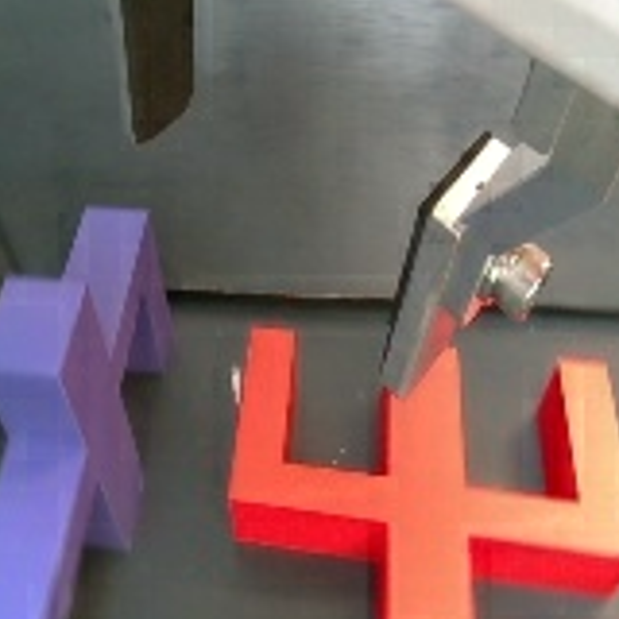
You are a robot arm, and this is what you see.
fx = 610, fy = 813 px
Is the spot at pixel 71,311 nearer than 8 centimeters to the camera or not?
No.
Tell me if the spot at pixel 485,593 is beyond 50 centimeters from the camera.
No.
How far away from the viewer does the spot at pixel 350,412 sit?
About 29.8 centimeters.
Please tell me the depth of the spot at pixel 543,172 as seen from the camera.
About 10.0 centimeters.
